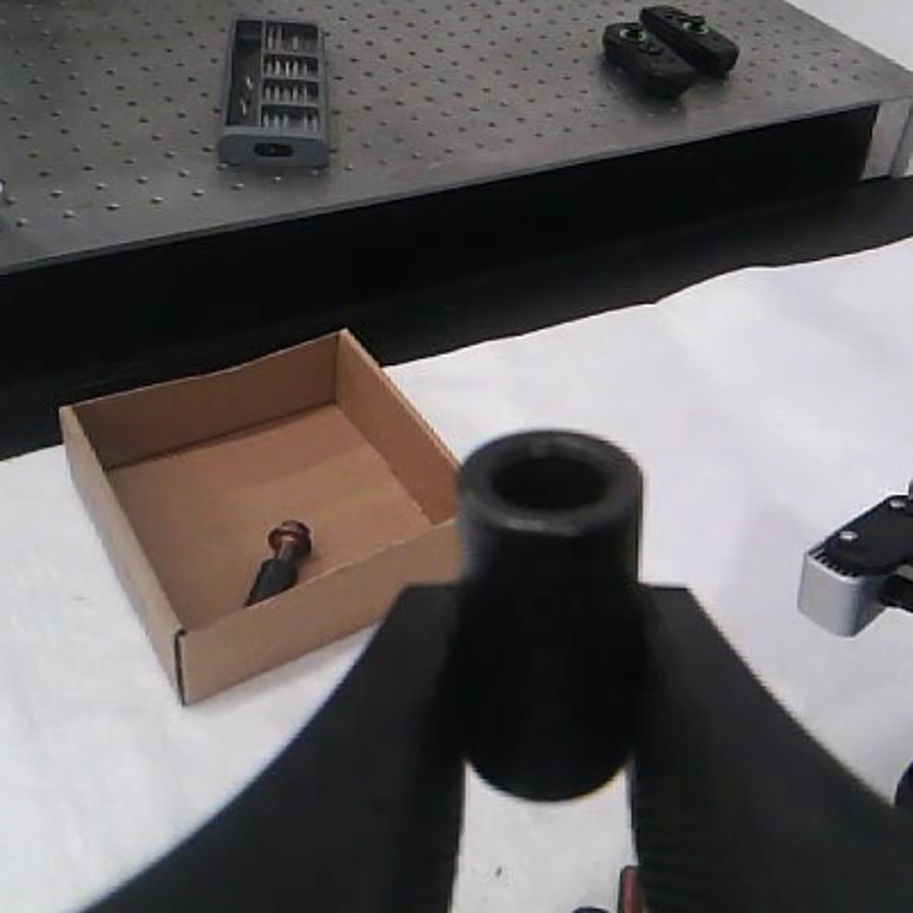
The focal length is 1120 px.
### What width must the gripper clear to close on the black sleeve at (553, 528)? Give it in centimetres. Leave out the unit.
1.7

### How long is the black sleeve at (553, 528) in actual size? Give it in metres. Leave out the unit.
0.037

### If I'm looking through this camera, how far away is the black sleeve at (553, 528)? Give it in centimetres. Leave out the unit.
10.0

